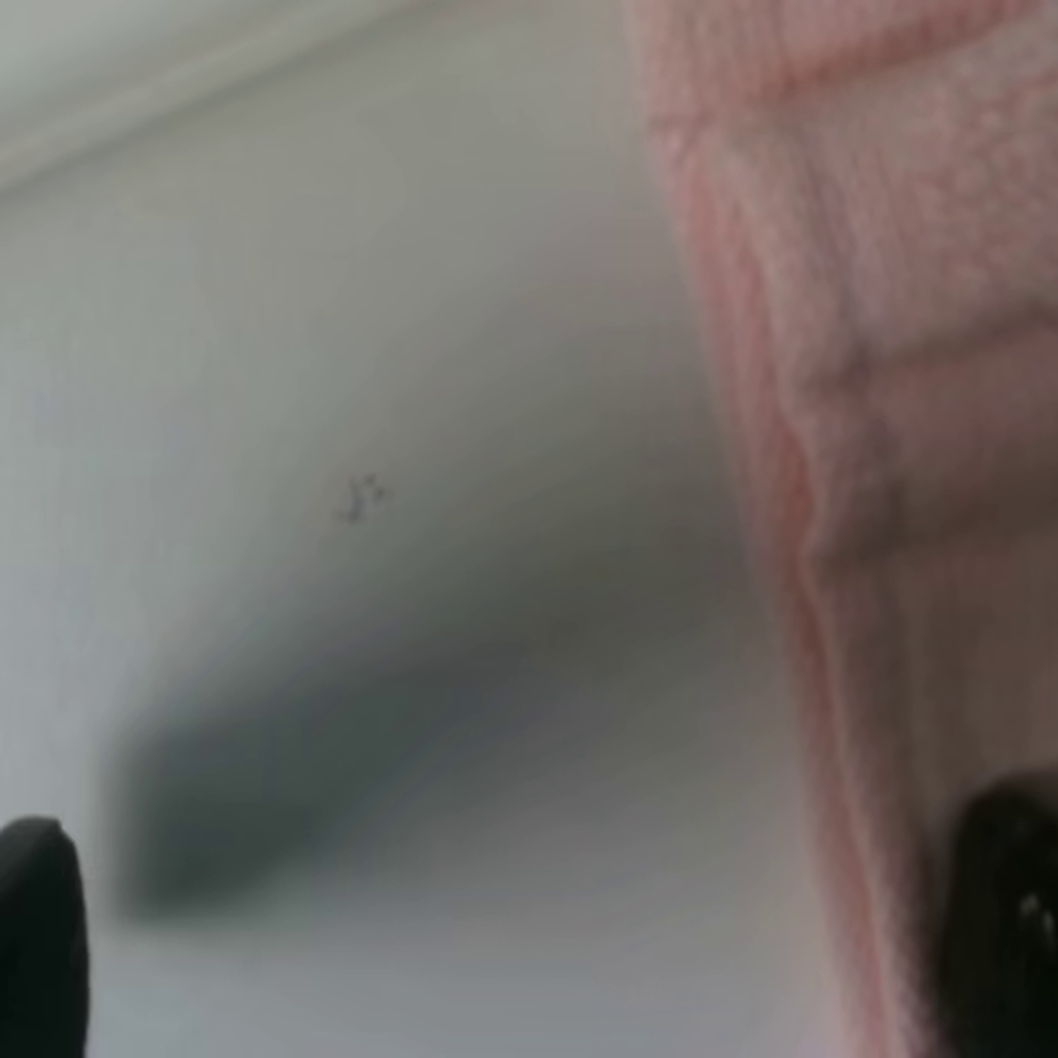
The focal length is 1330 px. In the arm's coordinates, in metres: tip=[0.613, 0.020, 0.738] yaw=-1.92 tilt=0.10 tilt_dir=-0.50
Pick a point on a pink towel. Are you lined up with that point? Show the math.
Pink towel: pixel (915, 181)
Going straight down, the gripper lands at: (497, 832)
Gap right in the picture: about 0.032 m
Gap up in the picture: about 0.061 m
Picture right, in the arm's axes = (cos(yaw), sin(yaw)) = (cos(-1.92), sin(-1.92)) = (-0.342, -0.940)
Picture up, in the arm's axes = (-sin(yaw), cos(yaw)) = (0.940, -0.342)
Move = gap right * picture right + gap up * picture up = 0.032 * (-0.342, -0.940) + 0.061 * (0.940, -0.342) = (0.046, -0.051) m
Goal = tip + move = (0.613, 0.020) + (0.046, -0.051) = (0.659, -0.031) m
Length of the move = sqrt(0.046^2 + (-0.051)^2) = 0.069 m
Lined up (within 0.02 m)? 0.069 >= 0.02, so no
